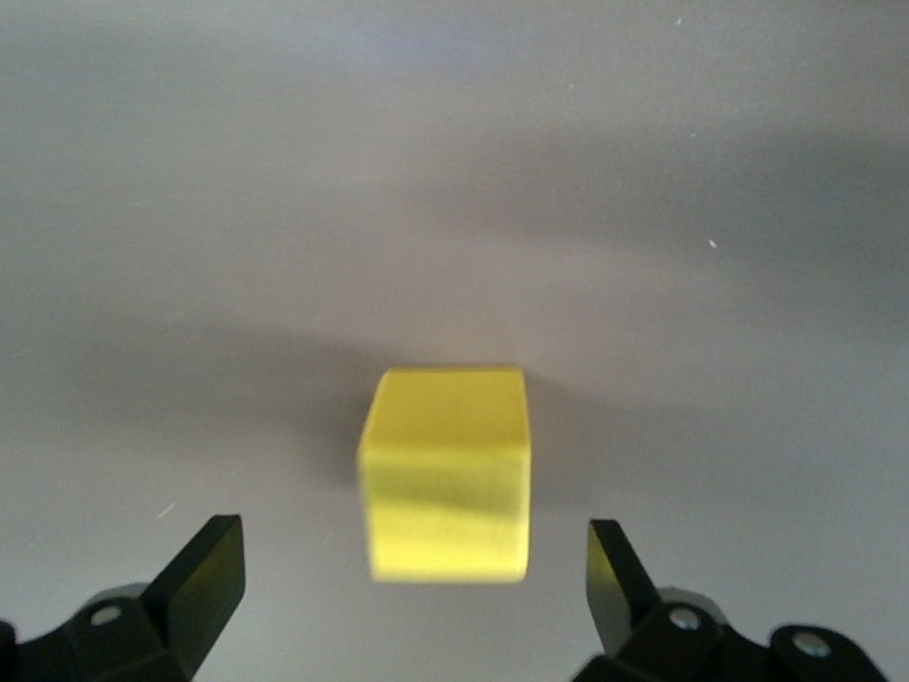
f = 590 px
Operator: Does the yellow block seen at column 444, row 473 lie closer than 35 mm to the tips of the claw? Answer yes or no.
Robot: Yes
